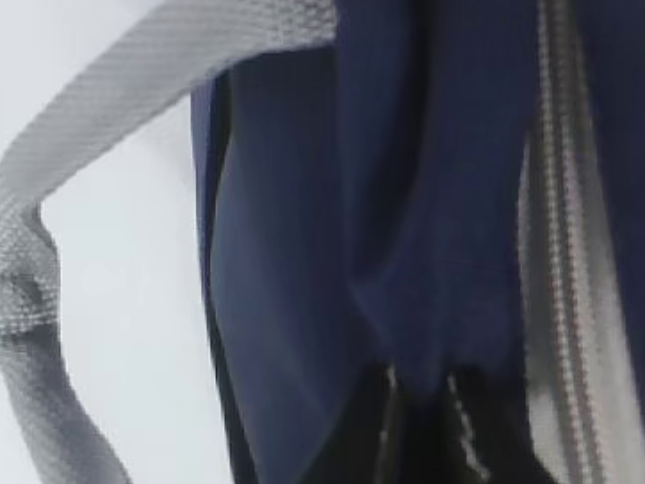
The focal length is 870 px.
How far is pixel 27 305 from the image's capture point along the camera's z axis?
0.934 ft

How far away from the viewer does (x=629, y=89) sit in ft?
0.505

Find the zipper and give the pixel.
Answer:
(555,159)

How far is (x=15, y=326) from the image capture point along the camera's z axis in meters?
0.284

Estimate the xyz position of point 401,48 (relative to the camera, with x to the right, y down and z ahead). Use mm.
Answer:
(12, -30, 133)

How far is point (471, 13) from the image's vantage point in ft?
0.429

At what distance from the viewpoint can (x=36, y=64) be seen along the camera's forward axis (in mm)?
292

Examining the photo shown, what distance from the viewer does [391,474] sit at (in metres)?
0.090

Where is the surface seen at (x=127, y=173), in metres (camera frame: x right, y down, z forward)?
(-0.064, -0.023, 0.295)

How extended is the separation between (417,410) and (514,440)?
0.018 m

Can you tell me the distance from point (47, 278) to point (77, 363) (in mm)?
31

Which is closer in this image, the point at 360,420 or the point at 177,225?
the point at 360,420

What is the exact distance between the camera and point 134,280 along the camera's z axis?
0.296 metres

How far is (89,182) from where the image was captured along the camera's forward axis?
0.296 metres

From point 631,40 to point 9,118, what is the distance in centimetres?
21.0
